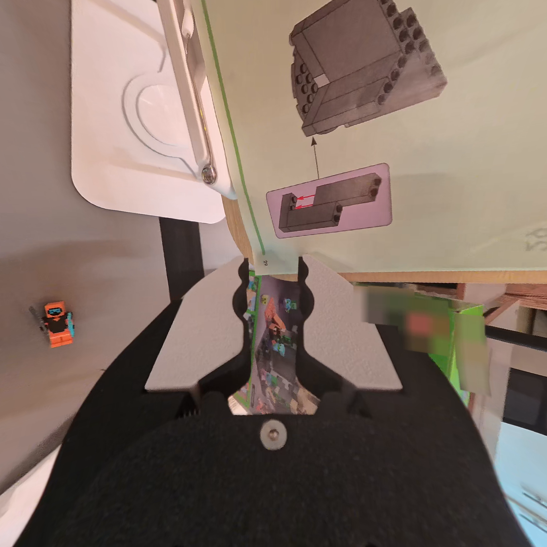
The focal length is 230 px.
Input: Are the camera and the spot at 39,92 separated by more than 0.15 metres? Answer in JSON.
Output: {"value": true}
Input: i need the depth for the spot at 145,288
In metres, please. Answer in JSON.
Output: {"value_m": 0.278}
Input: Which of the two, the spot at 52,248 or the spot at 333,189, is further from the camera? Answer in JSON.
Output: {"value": "spot at 52,248"}
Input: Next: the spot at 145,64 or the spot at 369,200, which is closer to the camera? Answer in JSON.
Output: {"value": "spot at 369,200"}
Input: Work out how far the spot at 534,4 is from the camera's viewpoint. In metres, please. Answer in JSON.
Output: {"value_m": 0.071}
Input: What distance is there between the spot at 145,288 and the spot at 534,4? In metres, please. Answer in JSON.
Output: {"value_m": 0.330}
